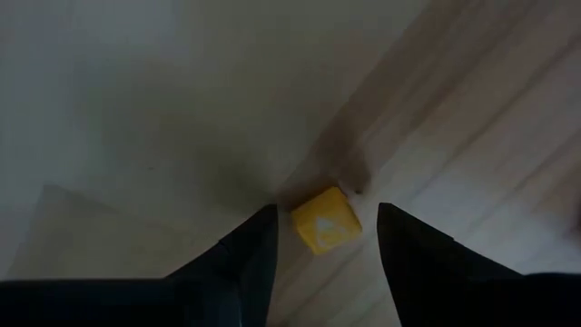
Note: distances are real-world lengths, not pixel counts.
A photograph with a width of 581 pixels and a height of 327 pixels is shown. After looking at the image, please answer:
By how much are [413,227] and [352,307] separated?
8.9cm

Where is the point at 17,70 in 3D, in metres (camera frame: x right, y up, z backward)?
(-0.071, 0.024, -0.075)

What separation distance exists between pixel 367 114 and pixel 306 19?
0.035m

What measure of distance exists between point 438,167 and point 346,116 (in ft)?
0.149

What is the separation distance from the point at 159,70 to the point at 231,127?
0.025 m

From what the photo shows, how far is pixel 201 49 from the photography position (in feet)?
0.258

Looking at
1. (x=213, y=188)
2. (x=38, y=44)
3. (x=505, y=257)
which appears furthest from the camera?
(x=505, y=257)

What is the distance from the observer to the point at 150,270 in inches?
4.56

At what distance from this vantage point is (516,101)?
103mm

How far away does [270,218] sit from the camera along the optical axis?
0.090 m

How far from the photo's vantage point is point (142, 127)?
87 millimetres

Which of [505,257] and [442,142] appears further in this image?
[505,257]

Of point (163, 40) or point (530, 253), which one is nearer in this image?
point (163, 40)

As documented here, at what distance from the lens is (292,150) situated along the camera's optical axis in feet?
0.324

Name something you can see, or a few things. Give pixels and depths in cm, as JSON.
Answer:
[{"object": "small yellow candy", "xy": [324, 221], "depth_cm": 10.5}]

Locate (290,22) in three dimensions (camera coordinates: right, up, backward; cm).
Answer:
(-0.1, 3.8, -7.9)

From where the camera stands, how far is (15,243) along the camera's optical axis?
0.328 ft

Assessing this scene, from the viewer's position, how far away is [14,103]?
0.078 metres
